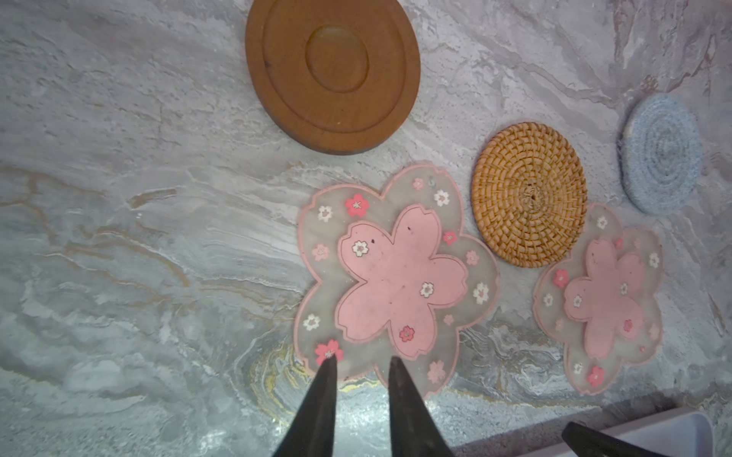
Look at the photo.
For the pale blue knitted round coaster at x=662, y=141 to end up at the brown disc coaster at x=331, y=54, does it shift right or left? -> Left
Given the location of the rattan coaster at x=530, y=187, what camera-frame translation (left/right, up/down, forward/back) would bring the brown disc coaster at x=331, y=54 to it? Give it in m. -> 0.152 m right / 0.075 m down / 0.039 m forward
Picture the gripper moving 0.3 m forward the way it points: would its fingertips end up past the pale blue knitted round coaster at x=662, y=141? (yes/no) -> Yes
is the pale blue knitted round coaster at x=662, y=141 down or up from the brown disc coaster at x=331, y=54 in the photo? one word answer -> Down
